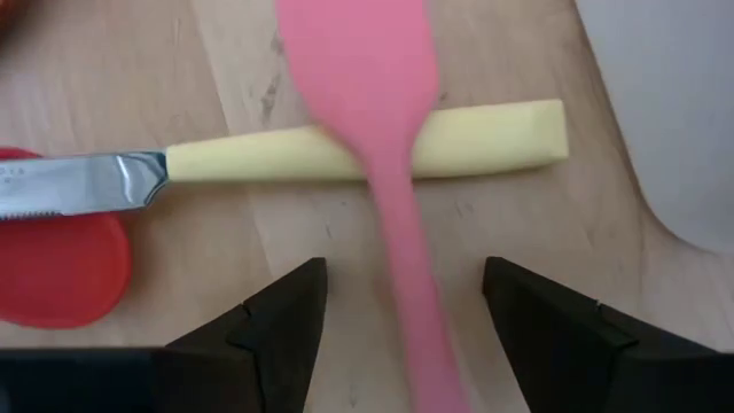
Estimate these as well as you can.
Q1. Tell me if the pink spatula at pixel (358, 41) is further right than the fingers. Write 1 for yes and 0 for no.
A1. 0

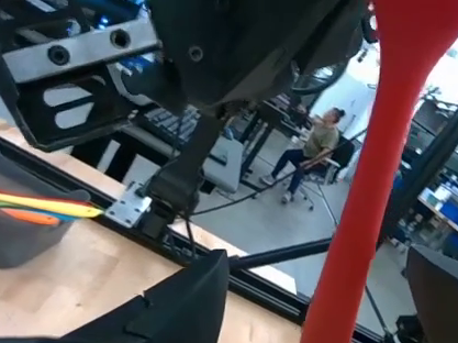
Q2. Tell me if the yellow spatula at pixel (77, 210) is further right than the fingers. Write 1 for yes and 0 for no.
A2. 0

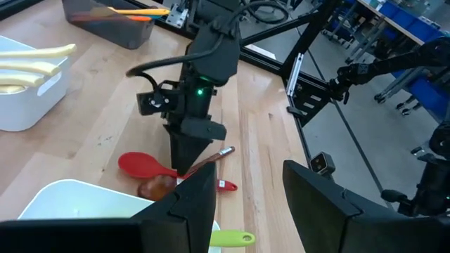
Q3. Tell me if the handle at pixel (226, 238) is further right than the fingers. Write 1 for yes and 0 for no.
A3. 0

